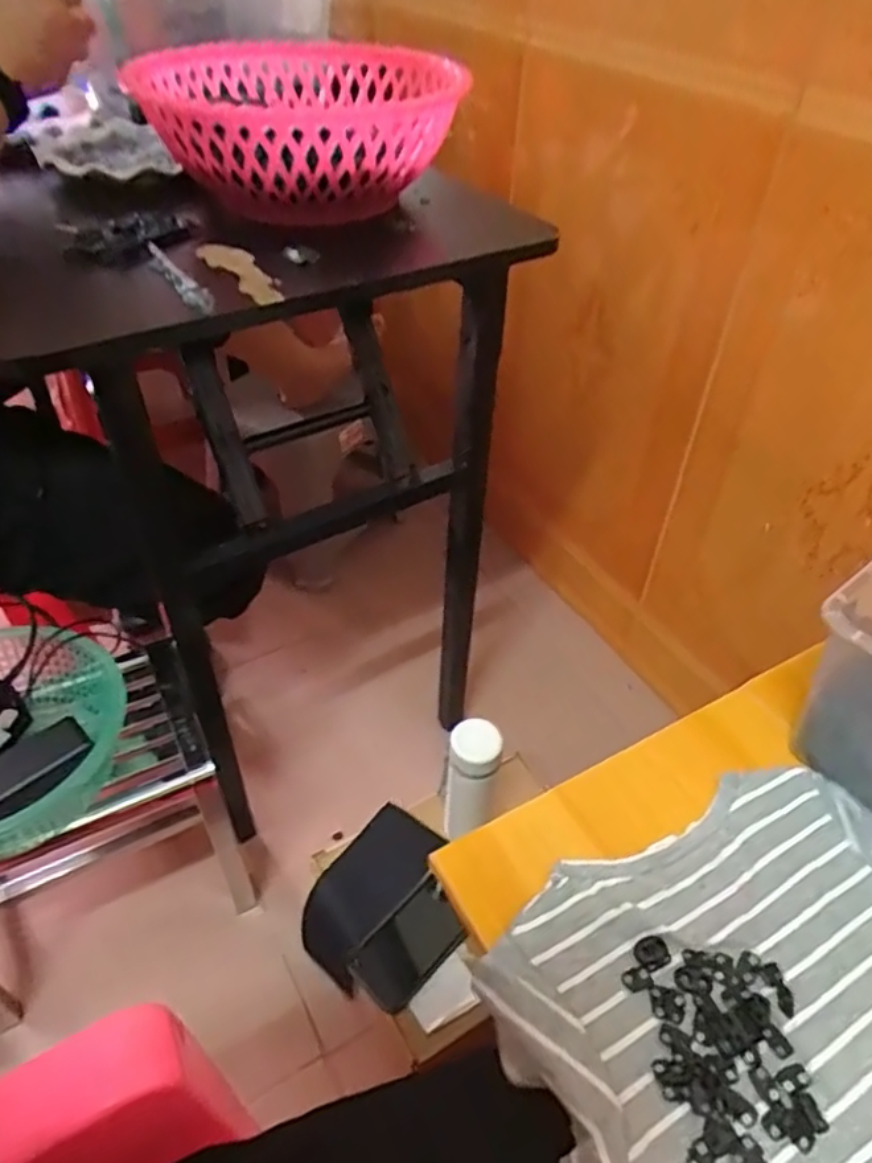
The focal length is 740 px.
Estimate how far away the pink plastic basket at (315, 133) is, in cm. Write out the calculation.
Edge pixels: (118, 80), (471, 80)
Physical span ≈ 33.7 cm
Span in pixels = 471 − 118 = 353 px
Distance = focal length × physical span ÷ span in pixels = 740 × 33.7 ÷ 353 = 70.6 cm
